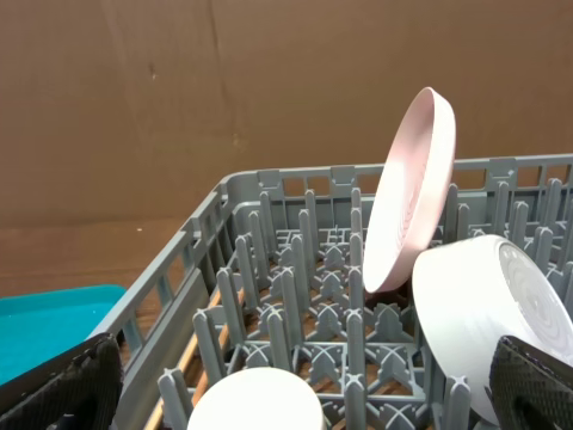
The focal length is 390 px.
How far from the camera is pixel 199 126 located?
23.15 inches

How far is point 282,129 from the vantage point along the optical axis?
578mm

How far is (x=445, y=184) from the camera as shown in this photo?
0.251m

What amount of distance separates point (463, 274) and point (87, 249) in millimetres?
547

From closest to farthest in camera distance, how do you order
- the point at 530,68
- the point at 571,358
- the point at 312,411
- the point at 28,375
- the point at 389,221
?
the point at 28,375 < the point at 312,411 < the point at 571,358 < the point at 389,221 < the point at 530,68

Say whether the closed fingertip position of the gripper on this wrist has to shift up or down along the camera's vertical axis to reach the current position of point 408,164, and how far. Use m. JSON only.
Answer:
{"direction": "up", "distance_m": 0.086}

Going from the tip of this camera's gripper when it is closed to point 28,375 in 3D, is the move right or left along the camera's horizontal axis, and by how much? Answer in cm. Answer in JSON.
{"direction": "left", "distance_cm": 5.1}

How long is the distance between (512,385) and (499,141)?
0.557 metres

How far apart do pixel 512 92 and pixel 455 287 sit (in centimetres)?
43.6

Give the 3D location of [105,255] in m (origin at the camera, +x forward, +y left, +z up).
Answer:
(0.564, 0.257, -0.057)

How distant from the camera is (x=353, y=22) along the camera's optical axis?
0.505m

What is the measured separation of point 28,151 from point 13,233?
15.0 centimetres

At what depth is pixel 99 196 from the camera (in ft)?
2.161

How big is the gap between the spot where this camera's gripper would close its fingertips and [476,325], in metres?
0.140

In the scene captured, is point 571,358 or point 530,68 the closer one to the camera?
point 571,358

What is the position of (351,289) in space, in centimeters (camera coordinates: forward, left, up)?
(35.0, -5.9, -6.8)

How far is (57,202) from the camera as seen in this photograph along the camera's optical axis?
2.203 feet

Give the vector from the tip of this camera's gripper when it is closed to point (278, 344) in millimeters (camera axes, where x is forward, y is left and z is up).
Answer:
(162, 9, -51)

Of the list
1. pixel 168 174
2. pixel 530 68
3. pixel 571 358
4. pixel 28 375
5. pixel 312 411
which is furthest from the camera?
pixel 168 174

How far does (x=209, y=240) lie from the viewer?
41.5 cm

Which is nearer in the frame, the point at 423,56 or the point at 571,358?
the point at 571,358

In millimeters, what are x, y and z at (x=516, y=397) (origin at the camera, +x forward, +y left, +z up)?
(82, -50, -40)

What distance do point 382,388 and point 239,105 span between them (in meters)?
0.427

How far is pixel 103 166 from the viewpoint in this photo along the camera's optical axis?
63.3 cm

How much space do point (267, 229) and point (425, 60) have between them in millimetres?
313

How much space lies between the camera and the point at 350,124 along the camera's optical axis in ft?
1.854

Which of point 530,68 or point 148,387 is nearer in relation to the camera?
point 148,387
